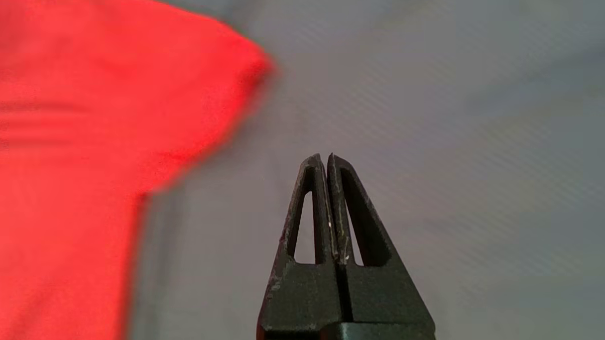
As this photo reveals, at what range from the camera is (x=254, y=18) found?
27.3cm

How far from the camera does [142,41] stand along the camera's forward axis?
26.4 centimetres

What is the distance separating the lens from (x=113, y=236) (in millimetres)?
254

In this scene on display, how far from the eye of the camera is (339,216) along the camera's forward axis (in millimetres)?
97

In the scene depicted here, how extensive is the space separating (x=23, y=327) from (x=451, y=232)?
0.35m

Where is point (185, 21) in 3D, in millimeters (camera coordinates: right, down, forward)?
(-99, -126, 269)

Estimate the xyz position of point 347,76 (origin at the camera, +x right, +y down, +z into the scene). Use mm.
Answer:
(38, -78, 269)

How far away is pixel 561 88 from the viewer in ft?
0.87

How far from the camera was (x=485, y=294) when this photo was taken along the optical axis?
25.0cm

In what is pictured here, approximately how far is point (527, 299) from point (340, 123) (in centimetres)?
20.0

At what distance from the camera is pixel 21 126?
0.26 metres

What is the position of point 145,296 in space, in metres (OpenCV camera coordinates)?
(-0.125, 0.100, 0.252)

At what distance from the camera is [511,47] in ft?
0.88

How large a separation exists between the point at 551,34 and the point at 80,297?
1.454ft

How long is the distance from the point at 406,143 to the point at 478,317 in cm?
14.6

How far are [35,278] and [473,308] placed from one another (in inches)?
13.77

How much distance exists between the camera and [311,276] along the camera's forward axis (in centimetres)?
8.2

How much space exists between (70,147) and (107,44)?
9.1cm
